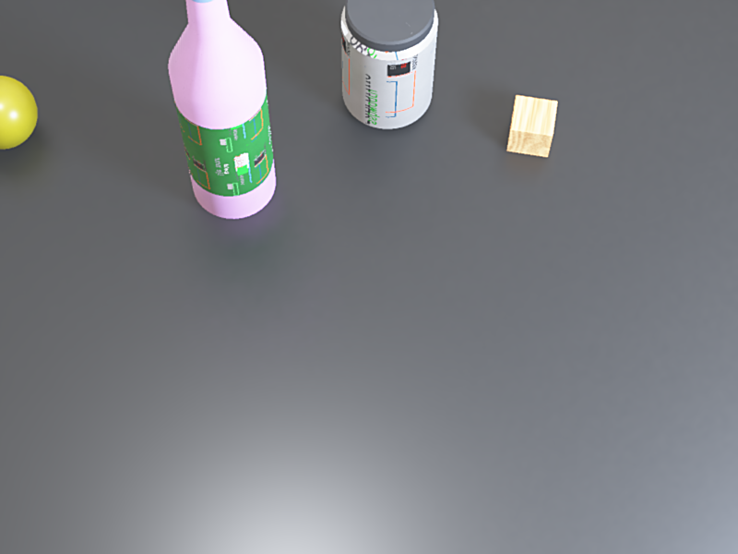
[request] How far are the block at pixel (531, 126) and the jar at pixel (387, 60) from each other in centimetres? Round it.
[reply] Straight line: 15 cm.
[request] Please tell me the depth of the spot at pixel (249, 194) as seen from the camera. Give it in centimetres. Round it.
[reply] That's 124 cm.
[request] Work out how far the block at pixel (531, 126) is from the camera's viewpoint. Give it in centimetres. Round it.
[reply] It's about 127 cm away.
[request] Along the viewing direction, how far away is the jar at pixel (387, 60) in centimetres? Round it.
[reply] About 121 cm from the camera.
[request] is the spot at pixel (230, 113) further away than 60 cm from cam
[reply] yes
